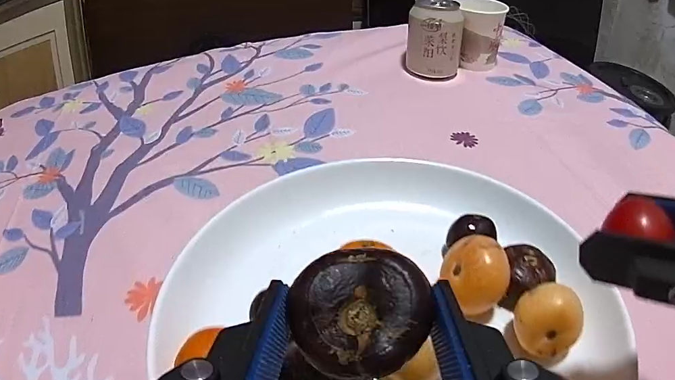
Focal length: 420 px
Moving at the same steady speed straight from the camera, which could the gripper reach first, the dark wrinkled fruit at (531, 268) or the dark round fruit at (362, 310)? the dark round fruit
If the image were flipped left-to-right, on which side of the dark wrinkled fruit at (531, 268) would the dark round fruit at (362, 310) be, left or right? right
To grab the dark wrinkled fruit at (531, 268) from the side while staying clear of the dark round fruit at (362, 310), approach from its right or left side, camera's view? right
